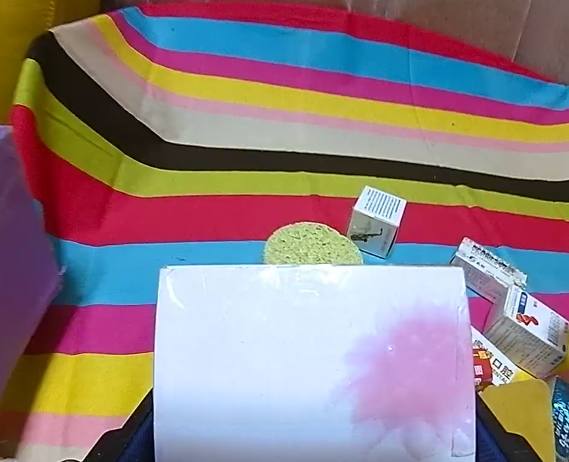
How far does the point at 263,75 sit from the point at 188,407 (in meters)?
0.485

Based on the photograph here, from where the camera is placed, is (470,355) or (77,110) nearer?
(470,355)

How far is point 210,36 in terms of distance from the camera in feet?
1.589

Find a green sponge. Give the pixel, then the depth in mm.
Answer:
[310,245], 298 mm

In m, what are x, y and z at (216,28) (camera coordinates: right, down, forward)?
(-0.102, -0.296, 0.485)

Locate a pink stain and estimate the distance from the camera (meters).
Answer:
(416, 377), 0.085 meters

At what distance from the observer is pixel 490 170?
0.478 meters

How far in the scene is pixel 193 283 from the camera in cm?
9.8

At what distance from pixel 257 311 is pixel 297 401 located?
0.99 inches

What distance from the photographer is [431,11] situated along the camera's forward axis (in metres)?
0.495

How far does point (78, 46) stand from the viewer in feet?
0.964

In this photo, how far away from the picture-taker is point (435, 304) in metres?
0.093

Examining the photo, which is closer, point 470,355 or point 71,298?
point 470,355

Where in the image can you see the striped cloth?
[319,110]

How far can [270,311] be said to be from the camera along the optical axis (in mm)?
94

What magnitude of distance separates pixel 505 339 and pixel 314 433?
9.11 inches

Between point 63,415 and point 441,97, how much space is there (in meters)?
0.619

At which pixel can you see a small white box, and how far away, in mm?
(376, 220), 298 mm

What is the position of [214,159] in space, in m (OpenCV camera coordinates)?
(-0.076, -0.078, 0.401)

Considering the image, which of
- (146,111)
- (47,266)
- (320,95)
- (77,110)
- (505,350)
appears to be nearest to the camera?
(47,266)

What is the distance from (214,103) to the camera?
0.451 metres
